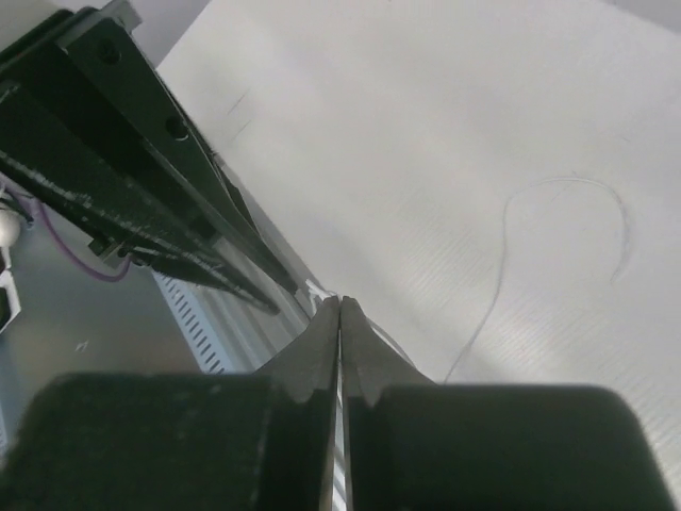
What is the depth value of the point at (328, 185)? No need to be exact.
That's 44 cm.
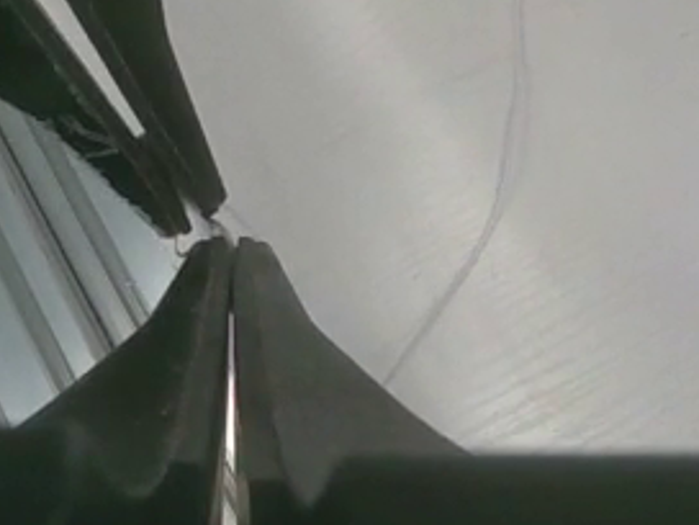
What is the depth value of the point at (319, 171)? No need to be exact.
That's 35 cm.
